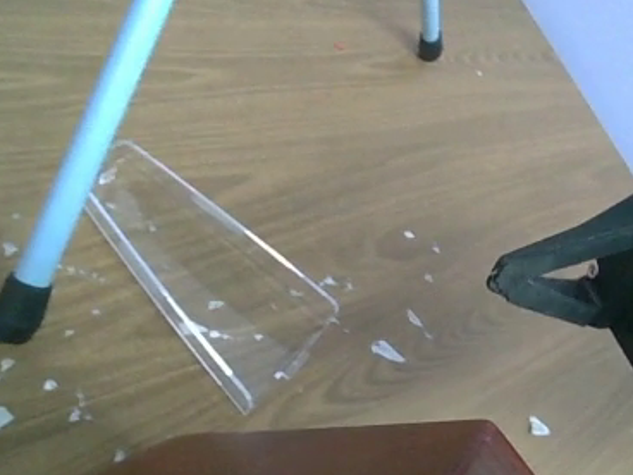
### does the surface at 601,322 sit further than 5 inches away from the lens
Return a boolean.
true

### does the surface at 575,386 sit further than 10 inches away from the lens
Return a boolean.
true

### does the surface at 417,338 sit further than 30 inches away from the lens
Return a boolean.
false

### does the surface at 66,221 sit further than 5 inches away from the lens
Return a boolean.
true

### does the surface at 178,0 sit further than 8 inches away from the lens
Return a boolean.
true

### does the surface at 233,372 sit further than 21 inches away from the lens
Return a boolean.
false

